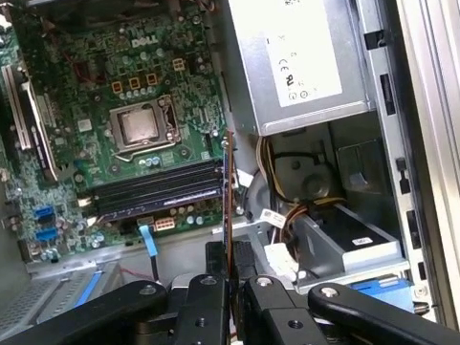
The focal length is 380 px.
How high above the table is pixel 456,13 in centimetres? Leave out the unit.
0.0
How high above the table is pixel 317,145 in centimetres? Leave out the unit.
0.0
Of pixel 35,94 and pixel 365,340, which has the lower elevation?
pixel 35,94
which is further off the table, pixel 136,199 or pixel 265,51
pixel 265,51
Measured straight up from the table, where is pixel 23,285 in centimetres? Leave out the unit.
1.8
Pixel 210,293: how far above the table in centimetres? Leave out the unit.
30.0
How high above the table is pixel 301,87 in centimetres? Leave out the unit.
15.3
